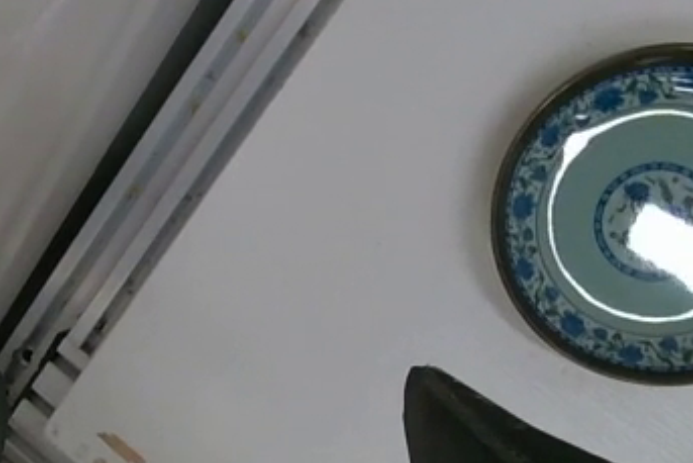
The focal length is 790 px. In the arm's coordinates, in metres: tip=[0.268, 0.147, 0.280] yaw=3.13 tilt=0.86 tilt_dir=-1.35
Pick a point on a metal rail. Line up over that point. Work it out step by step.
Metal rail: at (245, 63)
Going straight down, the gripper lands at: (351, 295)
Gap right in the picture ≈ -0.056 m
Gap up in the picture ≈ 0.121 m
Picture right, in the arm's axes = (cos(yaw), sin(yaw)) = (cos(3.13), sin(3.13)) = (-1.000, 0.012)
Picture up, in the arm's axes = (-sin(yaw), cos(yaw)) = (-0.012, -1.000)
Move = gap right * picture right + gap up * picture up = -0.056 * (-1.000, 0.012) + 0.121 * (-0.012, -1.000) = (0.055, -0.122) m
Target = tip + move = (0.268, 0.147) + (0.055, -0.122) = (0.323, 0.025) m
Distance to move = sqrt(0.055^2 + (-0.122)^2) = 0.134 m
Lined up before the move (within 0.02 m)? 0.134 >= 0.02, so no
